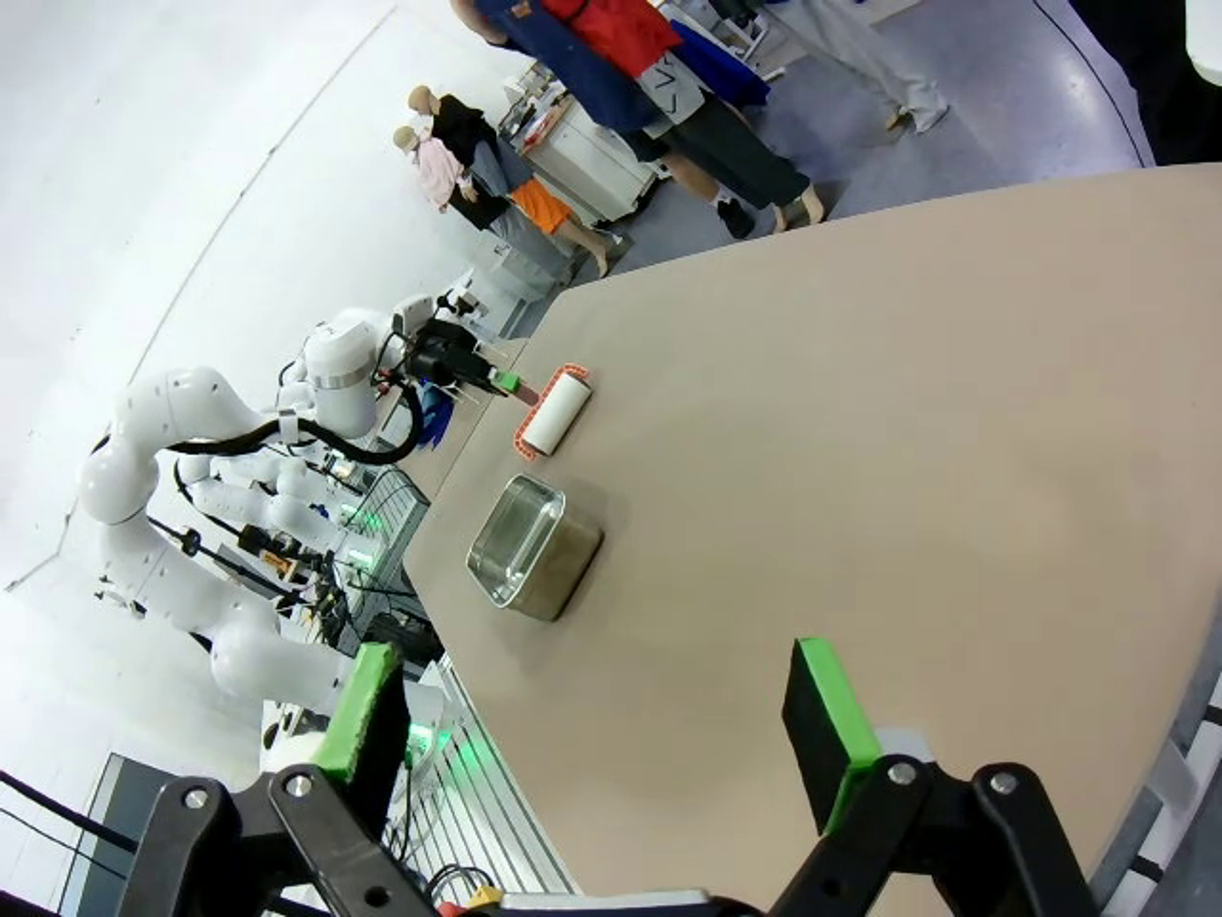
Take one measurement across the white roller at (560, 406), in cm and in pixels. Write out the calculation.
Actual size ≈ 10.5 cm
Edge pixels: (534, 448), (578, 379)
Size in the image = √((578 - 534)² + (448 - 379)²) = 82 px
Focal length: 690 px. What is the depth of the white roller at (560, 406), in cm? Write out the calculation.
Depth = focal length · actual size / size in the image = 690 · 10.5 / 82 = 88.4 cm
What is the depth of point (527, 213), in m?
4.036
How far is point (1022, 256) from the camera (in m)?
0.397
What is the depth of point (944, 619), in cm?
32.9
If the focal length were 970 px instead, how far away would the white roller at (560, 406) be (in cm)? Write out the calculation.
Depth = focal length · actual size / size in the image = 970 · 10.5 / 82 = 124.2 cm
